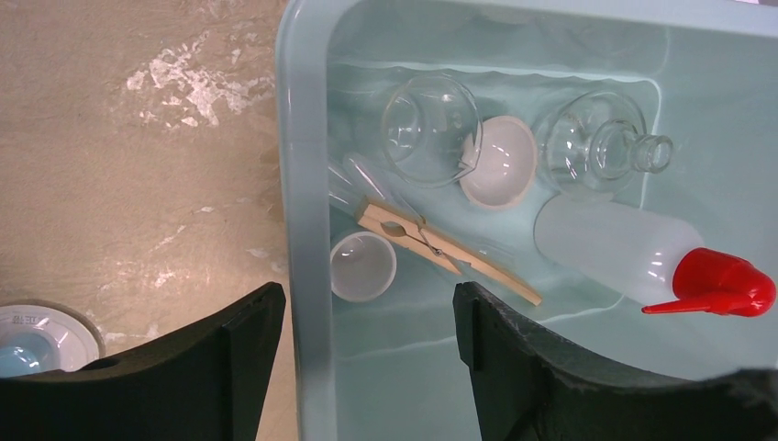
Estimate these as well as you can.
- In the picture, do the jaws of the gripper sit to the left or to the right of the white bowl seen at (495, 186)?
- Left
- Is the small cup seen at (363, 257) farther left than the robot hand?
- Yes
